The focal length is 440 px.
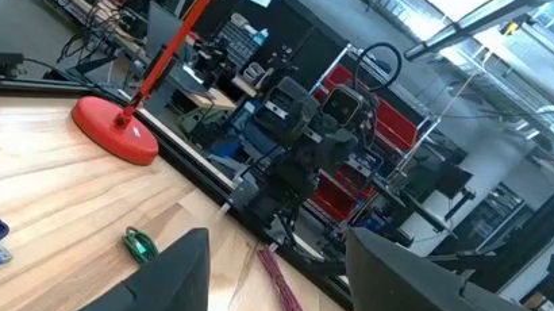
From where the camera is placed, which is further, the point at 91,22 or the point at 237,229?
the point at 91,22

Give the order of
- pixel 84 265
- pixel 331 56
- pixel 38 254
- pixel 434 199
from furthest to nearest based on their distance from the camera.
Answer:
pixel 331 56, pixel 434 199, pixel 84 265, pixel 38 254

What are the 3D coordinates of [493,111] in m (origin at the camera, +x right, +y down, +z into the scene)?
(2.332, -0.470, 4.939)

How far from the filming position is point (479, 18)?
4.20 m

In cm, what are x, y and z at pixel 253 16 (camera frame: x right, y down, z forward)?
(-28.9, -161.7, 517.9)

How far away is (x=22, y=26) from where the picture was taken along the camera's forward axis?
3.47 metres

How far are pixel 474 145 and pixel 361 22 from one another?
6.106 feet

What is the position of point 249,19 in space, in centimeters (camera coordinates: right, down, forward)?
(-33.6, -158.5, 517.4)

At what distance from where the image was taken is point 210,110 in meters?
2.11

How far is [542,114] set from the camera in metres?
4.73

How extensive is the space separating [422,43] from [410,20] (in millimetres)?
287

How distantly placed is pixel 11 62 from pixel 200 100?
147.9cm

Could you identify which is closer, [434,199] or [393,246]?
[393,246]

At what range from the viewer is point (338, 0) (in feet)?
17.11

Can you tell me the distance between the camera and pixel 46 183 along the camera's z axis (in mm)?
447

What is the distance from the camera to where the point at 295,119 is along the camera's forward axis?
0.61 m

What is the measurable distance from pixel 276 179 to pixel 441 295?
696mm

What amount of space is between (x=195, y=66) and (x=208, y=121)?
438 millimetres

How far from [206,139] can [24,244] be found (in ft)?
6.34

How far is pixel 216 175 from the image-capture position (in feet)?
2.76

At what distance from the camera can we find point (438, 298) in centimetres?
7.1

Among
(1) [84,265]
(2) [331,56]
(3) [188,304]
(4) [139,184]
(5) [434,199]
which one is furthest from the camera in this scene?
(2) [331,56]

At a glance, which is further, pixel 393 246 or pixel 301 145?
pixel 301 145
